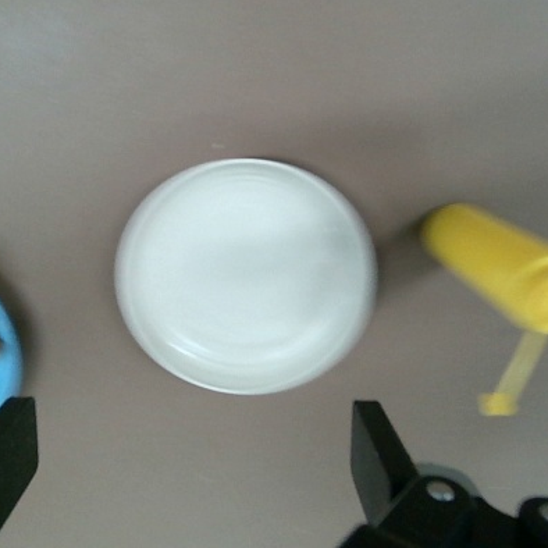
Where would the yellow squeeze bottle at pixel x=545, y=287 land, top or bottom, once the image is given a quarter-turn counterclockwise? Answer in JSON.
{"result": "top"}
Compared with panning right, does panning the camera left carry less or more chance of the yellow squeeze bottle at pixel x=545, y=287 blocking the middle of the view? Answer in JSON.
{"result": "less"}
